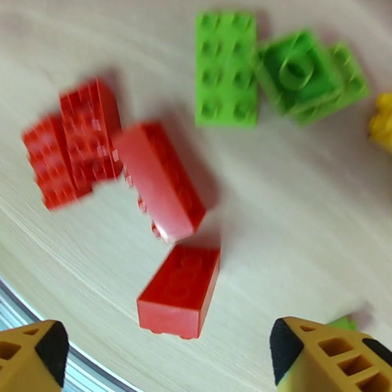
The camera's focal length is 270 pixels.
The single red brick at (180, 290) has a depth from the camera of 13 centimeters.
